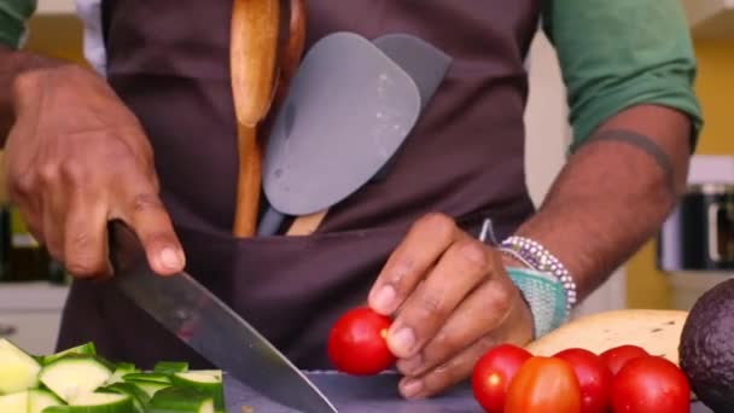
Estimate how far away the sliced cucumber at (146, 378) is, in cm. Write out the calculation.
Opposite edges: (123, 376), (171, 379)
Actual size: about 2.7 cm
Size in the image = sqrt((171 - 123)^2 + (379 - 376)^2) = 48 px
Focal length: about 1170 px
Distance = focal length * actual size / size in the image = 1170 * 2.7 / 48 = 65.8 cm
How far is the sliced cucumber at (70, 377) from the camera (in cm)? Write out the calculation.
Opposite edges: (46, 388), (103, 363)
Actual size: about 3.5 cm
Size in the image = sqrt((103 - 46)^2 + (388 - 363)^2) = 62 px
Distance = focal length * actual size / size in the image = 1170 * 3.5 / 62 = 66.0 cm
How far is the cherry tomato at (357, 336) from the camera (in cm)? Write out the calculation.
Opposite edges: (362, 306), (362, 375)
Actual size: about 4.5 cm
Size in the image = 375 - 306 = 69 px
Distance = focal length * actual size / size in the image = 1170 * 4.5 / 69 = 76.3 cm
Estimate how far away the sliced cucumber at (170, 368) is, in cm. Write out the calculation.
Opposite edges: (153, 368), (188, 367)
Actual size: about 2.1 cm
Size in the image = sqrt((188 - 153)^2 + (368 - 367)^2) = 35 px
Distance = focal length * actual size / size in the image = 1170 * 2.1 / 35 = 70.2 cm
